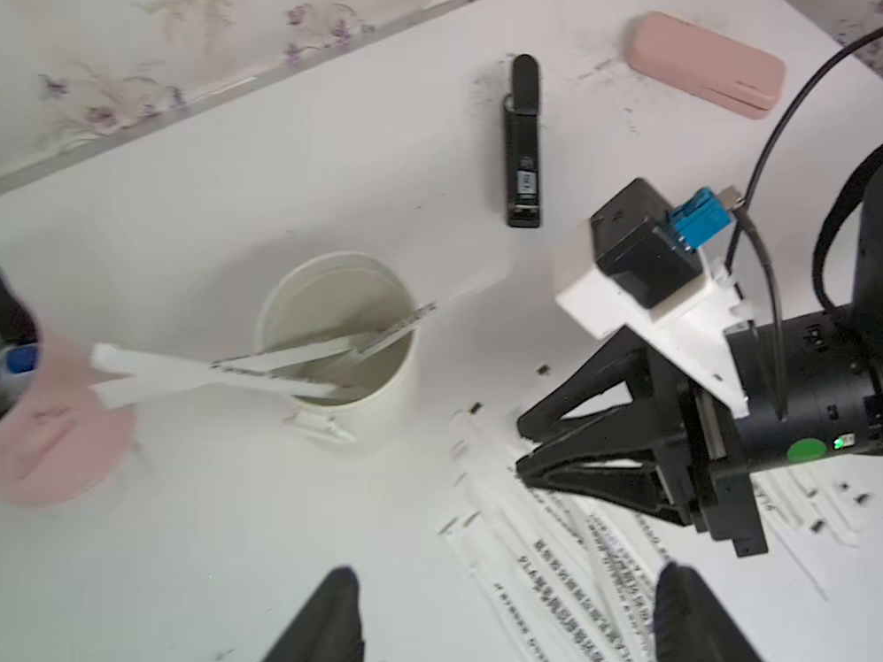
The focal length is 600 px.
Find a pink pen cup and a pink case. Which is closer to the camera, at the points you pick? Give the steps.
Pink pen cup: at (42, 436), depth: about 33.4 cm
Pink case: at (708, 64), depth: about 62.9 cm
Compare the depths: 33.4 < 62.9
Answer: pink pen cup
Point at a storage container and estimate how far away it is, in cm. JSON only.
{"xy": [338, 350], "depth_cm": 38.8}
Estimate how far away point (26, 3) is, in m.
0.46
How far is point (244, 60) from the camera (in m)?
0.60
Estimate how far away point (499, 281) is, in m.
0.51
